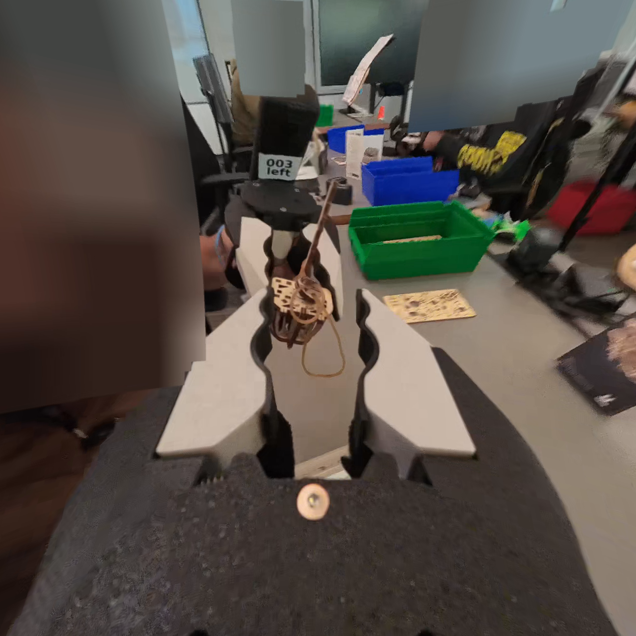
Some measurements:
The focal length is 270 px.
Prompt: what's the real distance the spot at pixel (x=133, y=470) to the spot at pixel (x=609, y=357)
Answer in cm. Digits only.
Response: 55.3

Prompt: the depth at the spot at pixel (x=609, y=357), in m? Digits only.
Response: 0.376

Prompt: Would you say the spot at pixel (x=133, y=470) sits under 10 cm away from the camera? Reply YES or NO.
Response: YES

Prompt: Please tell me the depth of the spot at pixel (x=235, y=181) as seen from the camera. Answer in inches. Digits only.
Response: 42.1

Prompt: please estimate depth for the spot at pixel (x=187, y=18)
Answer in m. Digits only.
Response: 3.664

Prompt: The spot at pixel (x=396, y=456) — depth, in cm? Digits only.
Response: 6.5

